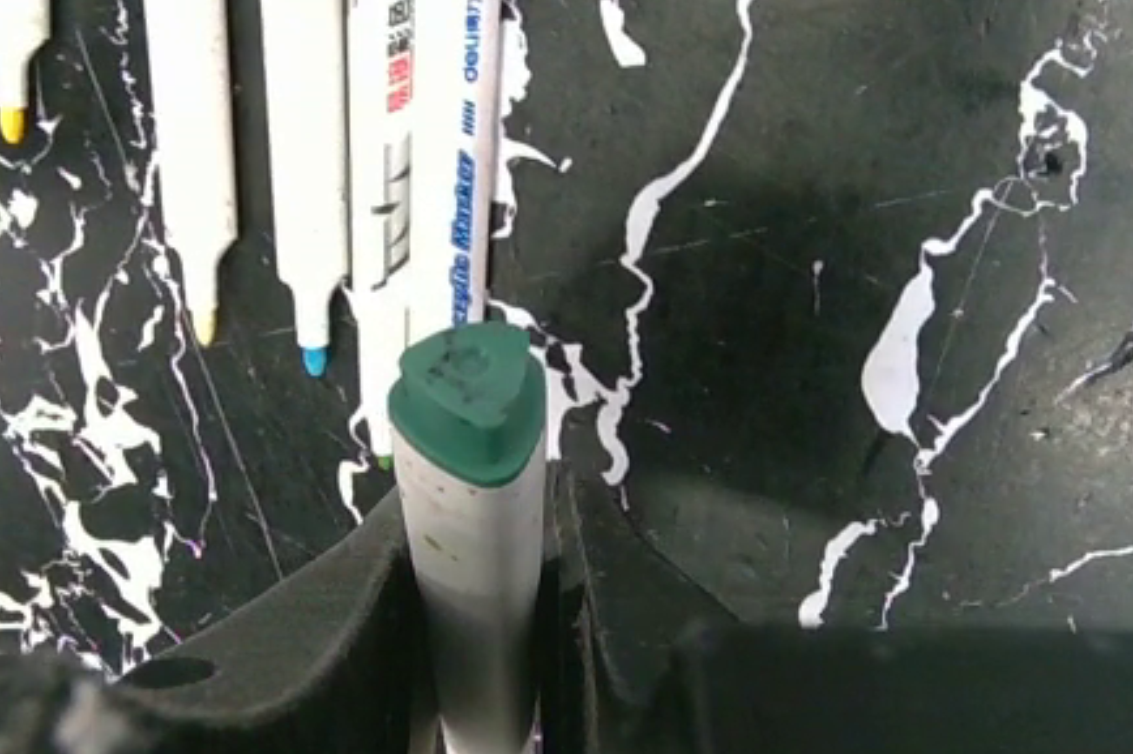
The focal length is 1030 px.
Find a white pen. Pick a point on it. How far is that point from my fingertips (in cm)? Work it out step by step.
Where the fingertips would meet: pixel (496, 477), depth: about 14.9 cm
White pen: pixel (468, 457), depth: about 8.6 cm
Forward = object depth - fingertip depth = 8.6 - 14.9 = -6.3 cm
Right of the fingertips: about 0.1 cm
Down from the fingertips: about -0.9 cm
Straight-line distance = sqrt(forward^2 + right^2 + down^2) = sqrt((-6.3)^2 + 0.1^2 + (-0.9)^2) = 6.4 cm
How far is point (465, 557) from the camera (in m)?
0.10
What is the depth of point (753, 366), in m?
0.16
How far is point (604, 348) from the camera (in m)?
0.17
